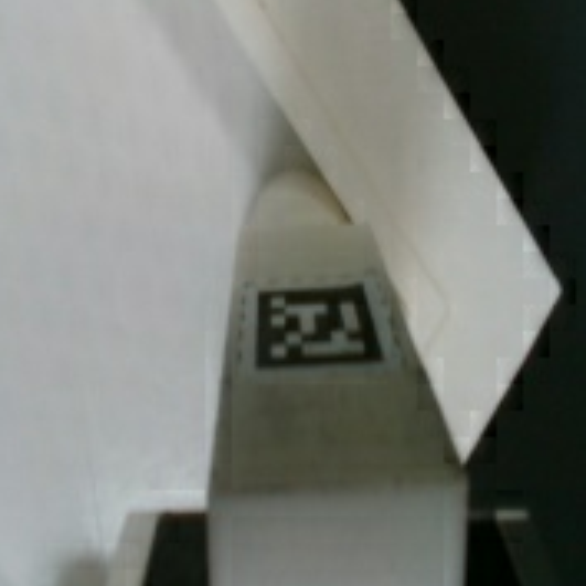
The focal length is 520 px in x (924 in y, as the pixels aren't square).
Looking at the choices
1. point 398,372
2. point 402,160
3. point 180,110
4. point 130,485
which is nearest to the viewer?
point 398,372

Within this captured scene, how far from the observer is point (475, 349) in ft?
0.438

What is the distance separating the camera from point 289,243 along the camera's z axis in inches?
4.05

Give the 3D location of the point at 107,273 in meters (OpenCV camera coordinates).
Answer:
(-0.054, -0.003, 0.152)

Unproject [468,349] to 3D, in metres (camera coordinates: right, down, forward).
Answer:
(0.045, 0.008, 0.133)

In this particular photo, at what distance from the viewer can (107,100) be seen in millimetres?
143

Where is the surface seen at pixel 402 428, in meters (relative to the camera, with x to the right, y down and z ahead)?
(0.014, 0.010, 0.067)

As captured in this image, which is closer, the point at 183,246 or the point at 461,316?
the point at 461,316

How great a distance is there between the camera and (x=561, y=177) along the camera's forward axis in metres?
0.155

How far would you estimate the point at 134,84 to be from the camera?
0.469 feet

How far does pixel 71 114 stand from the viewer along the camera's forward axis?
143 millimetres

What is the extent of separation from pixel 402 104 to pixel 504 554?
63 millimetres

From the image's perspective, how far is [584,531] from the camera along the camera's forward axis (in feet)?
0.586

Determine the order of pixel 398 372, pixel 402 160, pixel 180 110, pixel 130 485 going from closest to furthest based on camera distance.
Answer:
pixel 398 372, pixel 402 160, pixel 180 110, pixel 130 485

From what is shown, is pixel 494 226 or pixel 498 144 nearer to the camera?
pixel 494 226

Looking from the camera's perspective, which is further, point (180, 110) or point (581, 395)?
point (581, 395)

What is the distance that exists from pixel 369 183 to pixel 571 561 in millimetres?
116

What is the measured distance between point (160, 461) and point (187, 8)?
3.08 inches

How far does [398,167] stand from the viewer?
4.86 inches

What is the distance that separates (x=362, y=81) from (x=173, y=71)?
0.179 feet

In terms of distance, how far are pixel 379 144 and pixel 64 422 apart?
0.106 m

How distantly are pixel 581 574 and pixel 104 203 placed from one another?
171mm

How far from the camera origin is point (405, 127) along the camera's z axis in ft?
0.400
